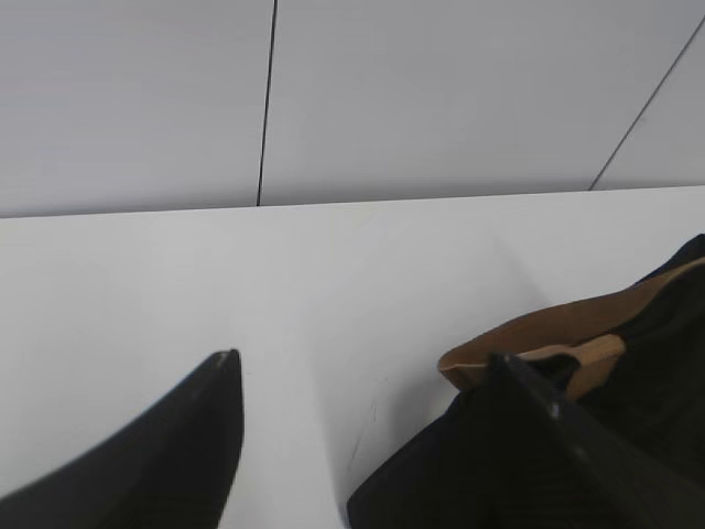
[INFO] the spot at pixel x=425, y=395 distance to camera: 36.4 centimeters
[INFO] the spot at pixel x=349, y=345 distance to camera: 37.7 centimeters
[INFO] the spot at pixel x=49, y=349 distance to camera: 33.1 centimeters
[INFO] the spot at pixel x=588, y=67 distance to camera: 46.2 centimeters
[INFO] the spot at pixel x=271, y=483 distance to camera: 30.6 centimeters
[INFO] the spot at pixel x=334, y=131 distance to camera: 43.4 centimeters
